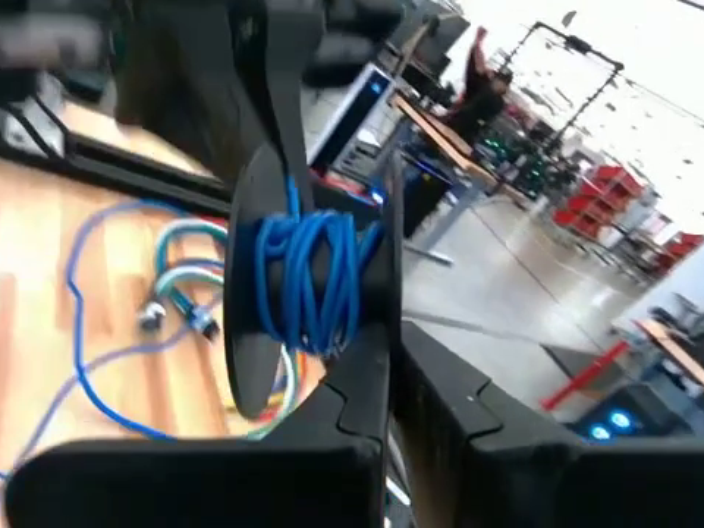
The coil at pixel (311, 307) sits 0.110 m from the camera.
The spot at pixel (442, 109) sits 3.575 m from the camera.
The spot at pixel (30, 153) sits 0.481 m from the camera.
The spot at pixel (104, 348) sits 0.379 m from the camera.
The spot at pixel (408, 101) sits 3.434 m from the camera.
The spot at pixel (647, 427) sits 2.230 m from the camera.
